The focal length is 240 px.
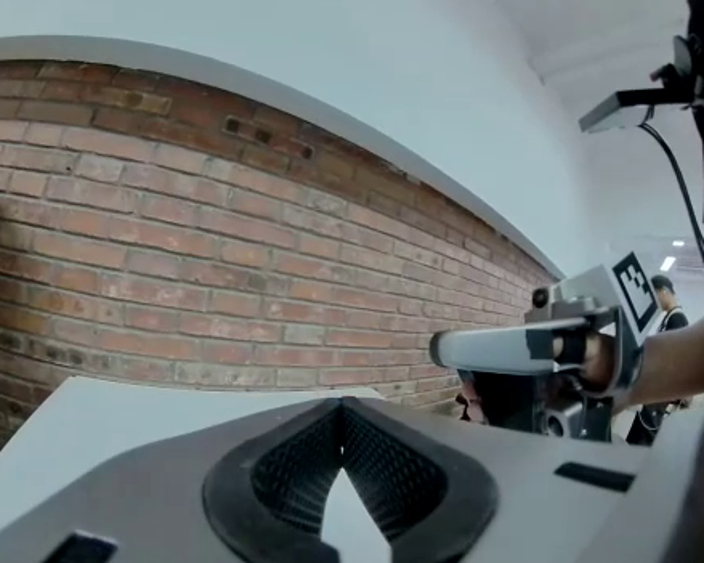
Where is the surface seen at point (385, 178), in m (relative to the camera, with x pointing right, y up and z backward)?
(0.106, 0.321, -0.722)

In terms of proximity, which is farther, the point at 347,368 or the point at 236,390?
the point at 347,368

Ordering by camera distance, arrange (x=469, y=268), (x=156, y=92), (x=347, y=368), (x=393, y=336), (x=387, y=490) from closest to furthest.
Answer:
(x=387, y=490), (x=156, y=92), (x=347, y=368), (x=393, y=336), (x=469, y=268)

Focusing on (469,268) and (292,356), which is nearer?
(292,356)

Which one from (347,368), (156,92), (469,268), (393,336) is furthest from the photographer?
(469,268)

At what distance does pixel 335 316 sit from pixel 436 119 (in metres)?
0.658

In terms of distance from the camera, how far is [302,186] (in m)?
0.588

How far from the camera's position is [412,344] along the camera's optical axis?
2.754ft

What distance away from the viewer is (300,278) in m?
0.605

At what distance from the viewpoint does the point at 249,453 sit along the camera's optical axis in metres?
0.061

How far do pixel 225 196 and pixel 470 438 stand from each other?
1.939ft

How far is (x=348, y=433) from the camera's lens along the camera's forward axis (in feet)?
0.309

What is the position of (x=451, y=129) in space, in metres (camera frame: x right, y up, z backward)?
(0.316, 0.483, -0.669)

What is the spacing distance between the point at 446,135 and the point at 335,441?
82.2cm

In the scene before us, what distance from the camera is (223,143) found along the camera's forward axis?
1.567 feet

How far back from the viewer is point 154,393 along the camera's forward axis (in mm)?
406

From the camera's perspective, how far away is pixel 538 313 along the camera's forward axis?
0.179 metres

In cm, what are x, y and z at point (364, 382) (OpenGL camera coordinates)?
(4.2, -32.4, -73.7)

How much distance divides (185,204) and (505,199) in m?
1.095

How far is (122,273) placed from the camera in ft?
1.277

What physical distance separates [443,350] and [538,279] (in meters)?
1.892

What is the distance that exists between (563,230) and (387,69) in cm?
173.1

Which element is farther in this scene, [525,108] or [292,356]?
[525,108]
